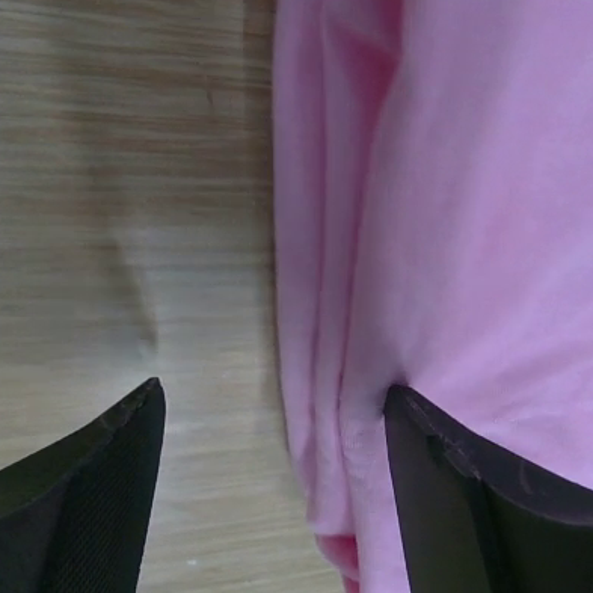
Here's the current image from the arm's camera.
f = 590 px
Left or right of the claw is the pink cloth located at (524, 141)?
right
